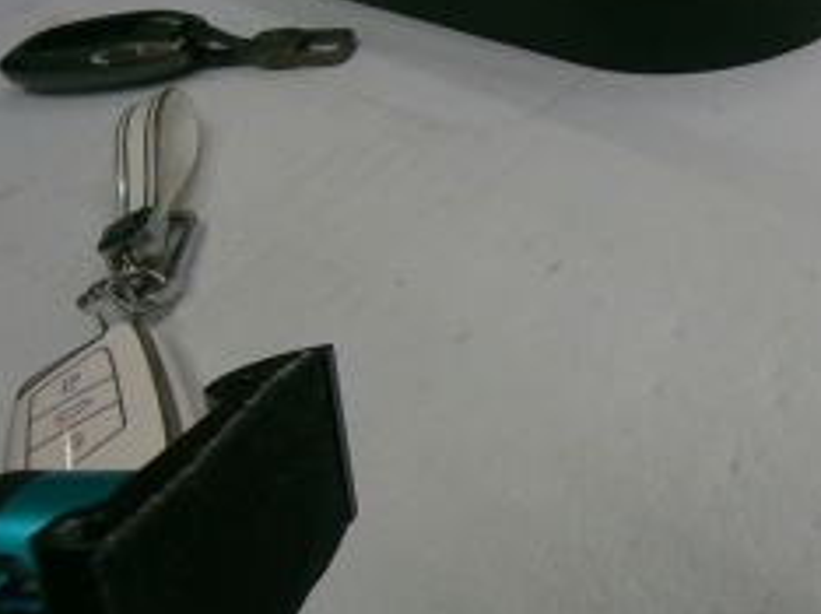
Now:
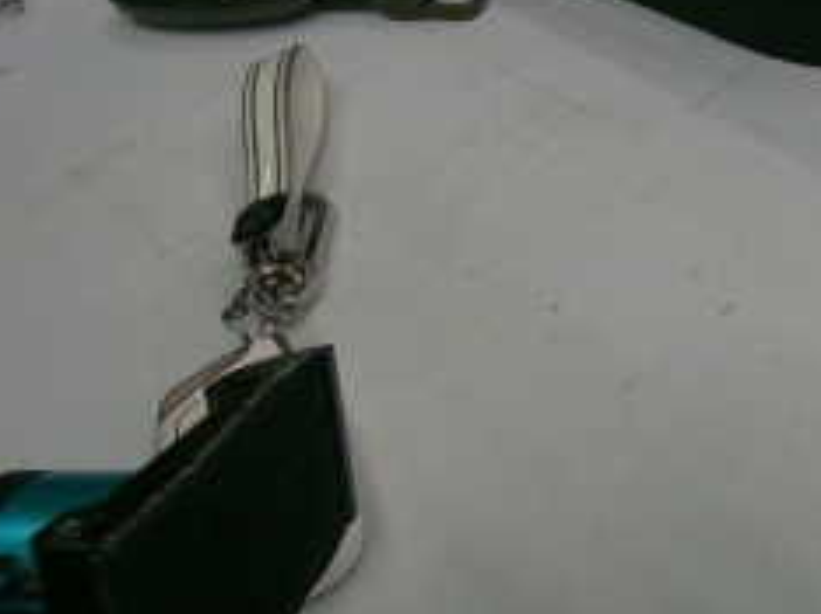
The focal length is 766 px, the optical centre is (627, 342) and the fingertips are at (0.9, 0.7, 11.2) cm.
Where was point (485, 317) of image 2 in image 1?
[337, 296]
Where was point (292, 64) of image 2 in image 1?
[164, 103]
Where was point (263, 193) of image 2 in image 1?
[131, 209]
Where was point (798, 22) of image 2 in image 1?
[621, 35]
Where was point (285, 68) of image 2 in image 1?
[157, 106]
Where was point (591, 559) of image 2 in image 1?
[420, 479]
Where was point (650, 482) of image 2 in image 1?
[477, 411]
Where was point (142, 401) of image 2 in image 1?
[5, 398]
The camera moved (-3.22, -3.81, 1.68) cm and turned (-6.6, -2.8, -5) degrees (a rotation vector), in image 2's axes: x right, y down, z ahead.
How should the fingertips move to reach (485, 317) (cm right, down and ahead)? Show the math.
Same point in image 1: (337, 296)
Lens distortion: small
Corrected for the turn = (337, 296) rotated by (6.6, 2.8, 5) degrees = (384, 184)
Shift in y = 184 - 317 = -133 px
Pixels from centre = 184 - 342 = -158 px
Depth = (focal length · move down - pixels from centre · move ahead) / shift = (766 · (-3.81) - (-158) · 1.68) / (-133) = (-2918.46 - (-265.44)) / (-133) = -2653.02 / (-133) = 19.9 cm
Right of the camera = (x - centre x) · depth / focal length = (485 - 627) · 19.9 / 766 = -3.7 cm
Down from the camera = (y - centre y) · depth / focal length = (317 - 342) · 19.9 / 766 = -0.6 cm
From the fingertips = (right, down, depth) - fingertips = (-3.7, -0.6, 19.9) - (0.9, 0.7, 11.2) = (-4.6, -1.3, 8.7) cm
Between the fingers? no
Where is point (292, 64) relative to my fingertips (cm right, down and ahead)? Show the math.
Same point in image 1: (164, 103)
Lens distortion: small
Corrected for the turn = (164, 103) rotated by (6.6, 2.8, 5) degrees = (220, -29)
Shift in y = -29 - 64 = -93 px
Pixels from centre = -29 - 342 = -371 px
Depth = (focal length · move down - pixels from centre · move ahead) / shift = (766 · (-3.81) - (-371) · 1.68) / (-93) = (-2918.46 - (-623.28)) / (-93) = -2295.18 / (-93) = 24.7 cm
Right of the camera = (x - centre x) · depth / focal length = (292 - 627) · 24.7 / 766 = -10.8 cm
Down from the camera = (y - centre y) · depth / focal length = (64 - 342) · 24.7 / 766 = -9.0 cm
From the fingertips = (right, down, depth) - fingertips = (-10.8, -9.0, 24.7) - (0.9, 0.7, 11.2) = (-11.7, -9.7, 13.5) cm
Between the fingers? no
